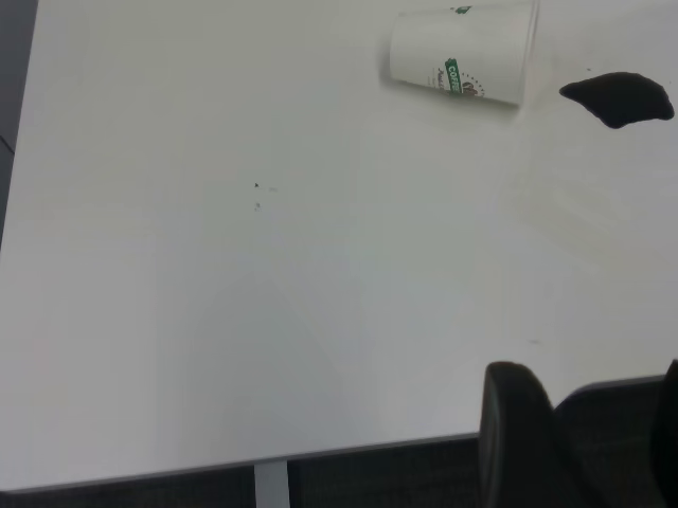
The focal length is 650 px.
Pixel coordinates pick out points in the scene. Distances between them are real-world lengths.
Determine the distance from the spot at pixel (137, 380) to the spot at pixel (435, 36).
385 millimeters

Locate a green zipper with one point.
can't see any green zipper

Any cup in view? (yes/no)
yes

